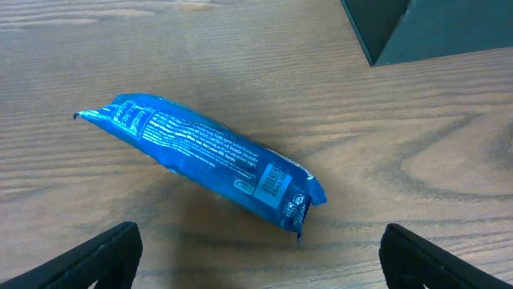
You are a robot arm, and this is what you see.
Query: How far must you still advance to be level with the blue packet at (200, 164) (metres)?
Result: 0.081 metres.
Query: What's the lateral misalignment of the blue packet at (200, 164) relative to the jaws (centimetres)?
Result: Left 3.8 centimetres.
